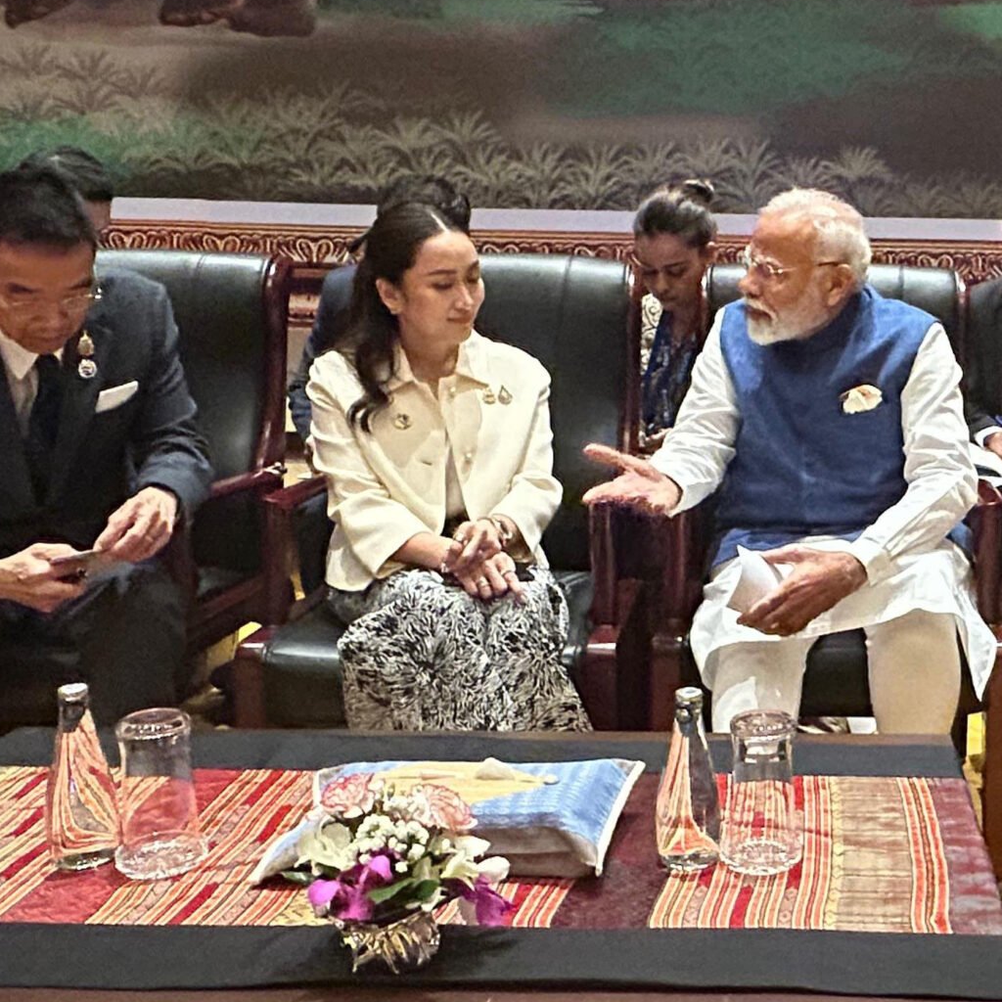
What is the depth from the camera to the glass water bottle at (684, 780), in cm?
168.0
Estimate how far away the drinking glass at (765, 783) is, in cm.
180.0
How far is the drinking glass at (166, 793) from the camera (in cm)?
169.0
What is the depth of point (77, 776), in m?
1.673
